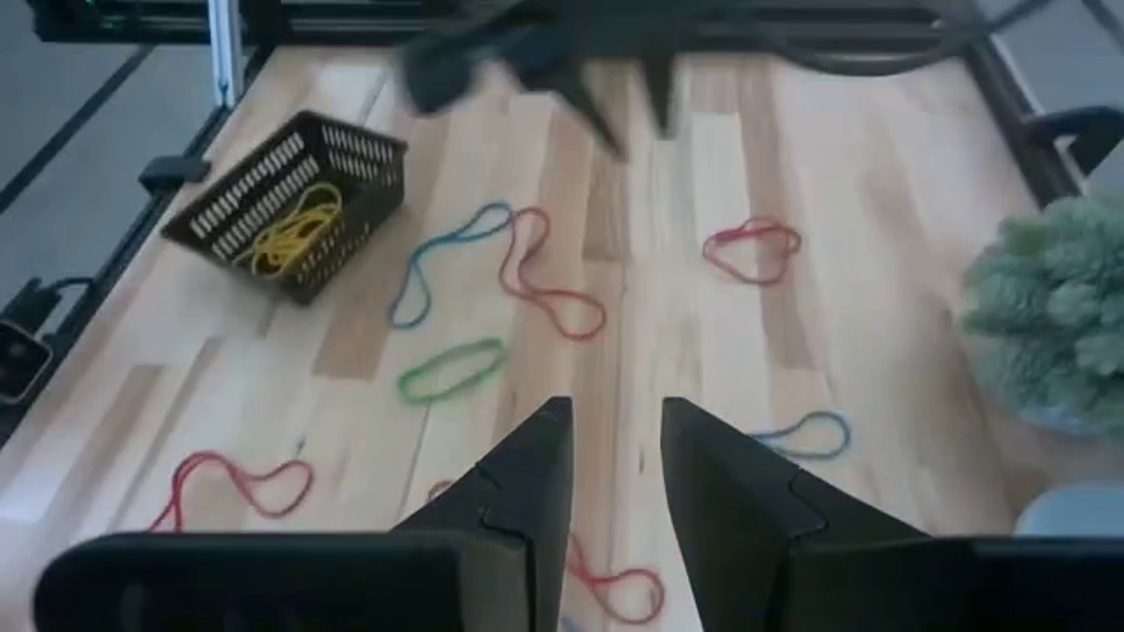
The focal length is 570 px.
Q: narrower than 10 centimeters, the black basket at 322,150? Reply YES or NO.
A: NO
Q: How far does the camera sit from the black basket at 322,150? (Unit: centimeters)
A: Around 48.2 centimeters.
